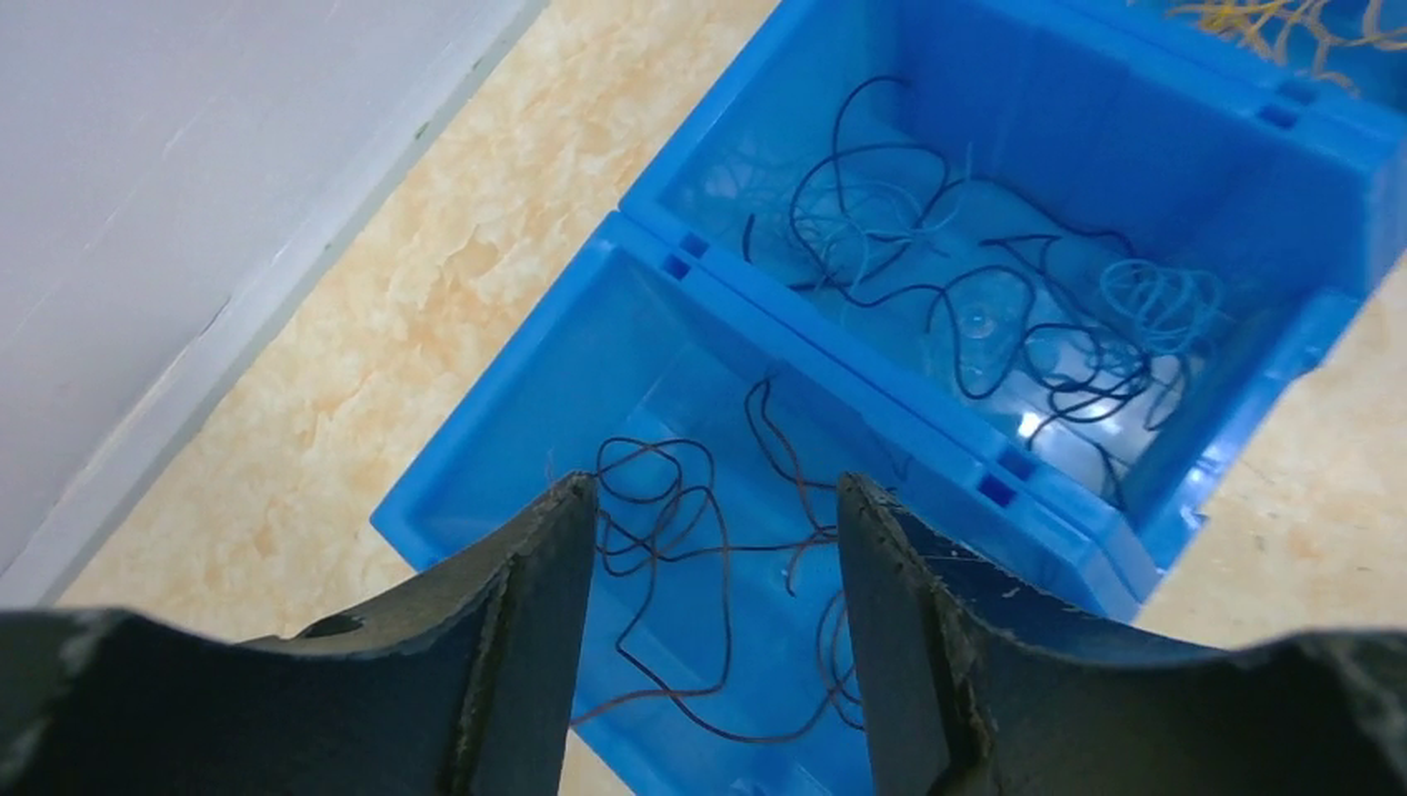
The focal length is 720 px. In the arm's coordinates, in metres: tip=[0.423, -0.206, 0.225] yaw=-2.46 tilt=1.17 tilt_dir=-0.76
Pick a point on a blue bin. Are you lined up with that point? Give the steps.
Blue bin: pixel (642, 352)
Where the gripper would land, going straight down: (833, 553)
Error right in the image ~ -0.080 m
Error up in the image ~ 0.091 m
Image right, in the arm's axes = (cos(yaw), sin(yaw)) = (cos(-2.46), sin(-2.46)) = (-0.777, -0.630)
Image up, in the arm's axes = (-sin(yaw), cos(yaw)) = (0.630, -0.777)
Move = error right * image right + error up * image up = -0.080 * (-0.777, -0.630) + 0.091 * (0.630, -0.777) = (0.119, -0.020) m
Target = tip + move = (0.423, -0.206) + (0.119, -0.020) = (0.542, -0.226) m
Distance to move = sqrt(0.119**2 + (-0.020)**2) = 0.121 m
Lined up (within 0.02 m)? 0.121 >= 0.02, so no
